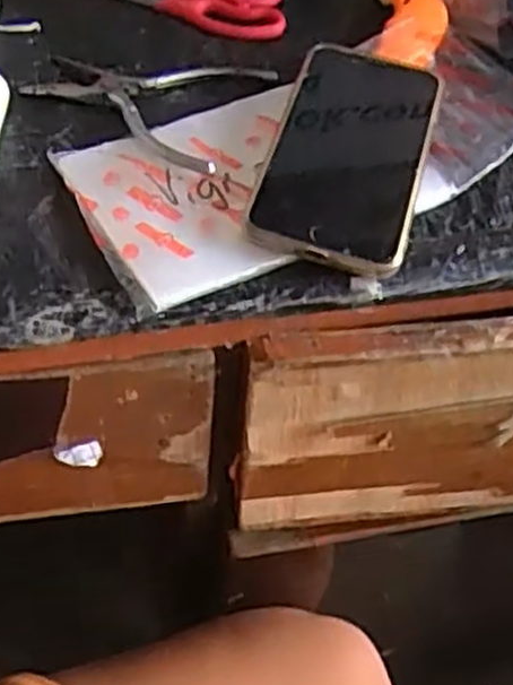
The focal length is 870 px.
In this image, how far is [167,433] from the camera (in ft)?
1.51

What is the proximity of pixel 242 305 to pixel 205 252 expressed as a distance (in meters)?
0.03

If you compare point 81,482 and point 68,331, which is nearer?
point 68,331

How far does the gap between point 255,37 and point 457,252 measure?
8.15 inches

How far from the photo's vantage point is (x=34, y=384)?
41.7 centimetres

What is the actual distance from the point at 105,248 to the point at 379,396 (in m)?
0.16

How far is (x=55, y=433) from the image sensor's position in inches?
17.37

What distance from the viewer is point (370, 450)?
1.576 feet

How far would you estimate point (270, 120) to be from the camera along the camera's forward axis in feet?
1.58

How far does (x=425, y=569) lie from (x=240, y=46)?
1.629 ft

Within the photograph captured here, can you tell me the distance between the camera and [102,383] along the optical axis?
1.405ft

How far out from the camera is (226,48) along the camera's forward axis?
1.758ft

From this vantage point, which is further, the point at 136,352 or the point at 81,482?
the point at 81,482

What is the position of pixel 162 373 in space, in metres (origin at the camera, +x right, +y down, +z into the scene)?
(-0.048, 0.015, 0.434)

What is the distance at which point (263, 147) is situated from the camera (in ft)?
1.54

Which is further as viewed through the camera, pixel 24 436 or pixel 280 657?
pixel 280 657

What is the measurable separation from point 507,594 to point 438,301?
0.43m

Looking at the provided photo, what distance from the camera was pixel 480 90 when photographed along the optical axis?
511 millimetres

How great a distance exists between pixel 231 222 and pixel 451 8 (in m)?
0.26

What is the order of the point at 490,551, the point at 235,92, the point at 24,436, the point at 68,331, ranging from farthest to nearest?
the point at 490,551, the point at 235,92, the point at 24,436, the point at 68,331

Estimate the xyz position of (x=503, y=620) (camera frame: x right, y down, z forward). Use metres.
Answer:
(0.214, 0.242, 0.786)

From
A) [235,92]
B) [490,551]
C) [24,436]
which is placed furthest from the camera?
[490,551]

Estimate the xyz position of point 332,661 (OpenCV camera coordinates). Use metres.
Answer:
(0.045, 0.191, 0.530)
